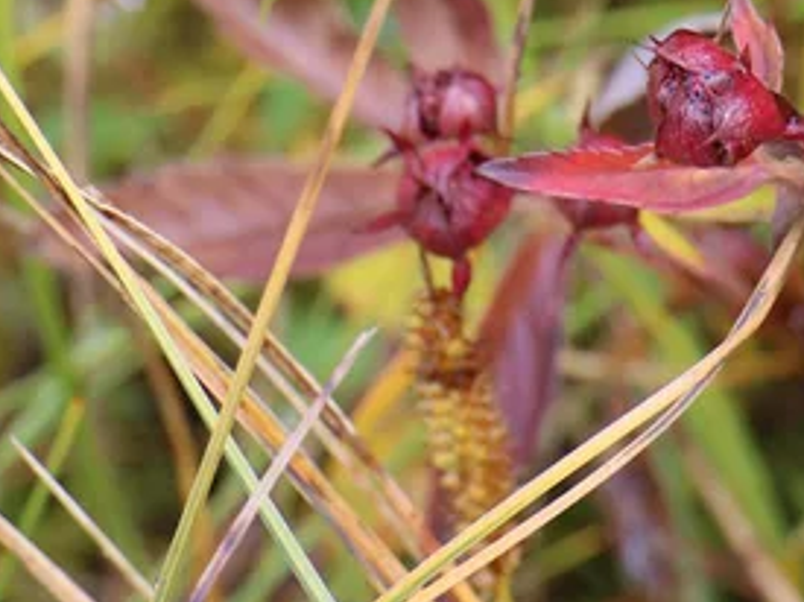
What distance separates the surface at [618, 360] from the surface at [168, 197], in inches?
A straight line from the surface at [618, 360] to the surface at [168, 197] would be 3 in long.
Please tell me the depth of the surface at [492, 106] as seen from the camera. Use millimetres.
Seen from the camera, the surface at [492, 106] lies at a depth of 241 mm.
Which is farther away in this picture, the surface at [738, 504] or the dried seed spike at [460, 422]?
Ranking the surface at [738, 504] and the dried seed spike at [460, 422] by depth, the farther comes out as the surface at [738, 504].
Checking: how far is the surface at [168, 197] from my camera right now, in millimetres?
The distance between the lens and the surface at [168, 197] is 258 mm.
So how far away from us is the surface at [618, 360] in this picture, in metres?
In camera coordinates, the surface at [618, 360] has a depth of 0.32 m.
